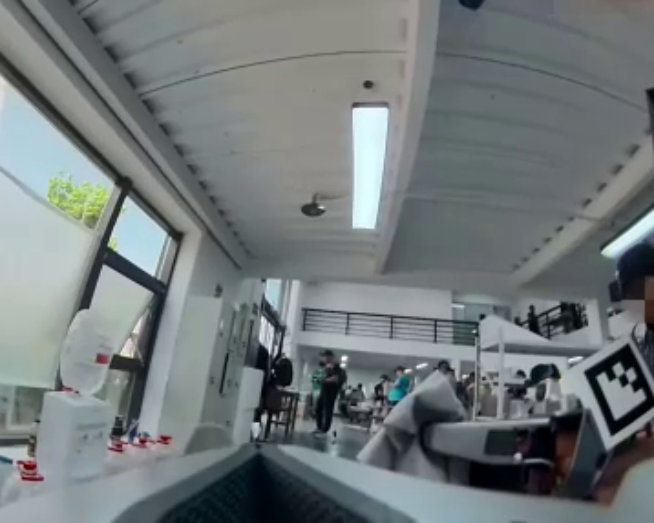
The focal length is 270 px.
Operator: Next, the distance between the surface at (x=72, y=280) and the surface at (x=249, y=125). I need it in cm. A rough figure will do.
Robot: 170 cm.
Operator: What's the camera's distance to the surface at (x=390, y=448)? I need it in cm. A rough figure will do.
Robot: 21 cm.
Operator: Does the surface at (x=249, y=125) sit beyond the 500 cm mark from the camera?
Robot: No.
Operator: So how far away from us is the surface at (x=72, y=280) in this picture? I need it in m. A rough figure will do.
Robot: 1.40 m.
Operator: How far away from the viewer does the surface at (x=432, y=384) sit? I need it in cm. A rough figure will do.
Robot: 22 cm.
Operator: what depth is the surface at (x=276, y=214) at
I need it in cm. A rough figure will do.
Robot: 291 cm.
